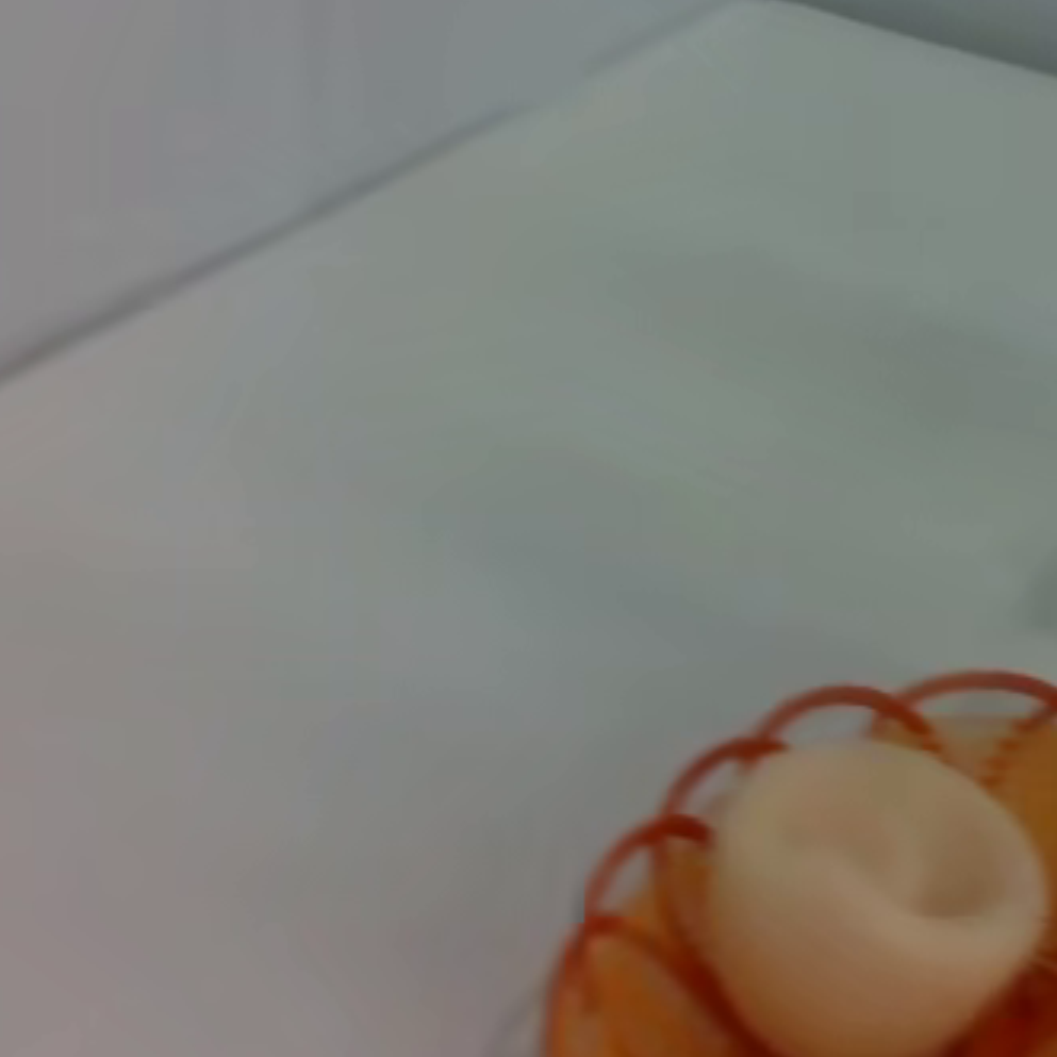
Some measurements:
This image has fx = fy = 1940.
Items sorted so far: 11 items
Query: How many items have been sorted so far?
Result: So far, 11 items have been sorted.
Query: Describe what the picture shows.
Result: The picture shows a mostly bare, pale grey surface with a smooth cream-coloured lump and something orange with red loops at the lower right.
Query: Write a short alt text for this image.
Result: A cream-coloured rounded object with an orange, red-looped item at the corner of a pale surface.
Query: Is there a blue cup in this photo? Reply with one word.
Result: No
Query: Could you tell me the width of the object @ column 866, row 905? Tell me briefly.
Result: Roughly 5.7 cm.
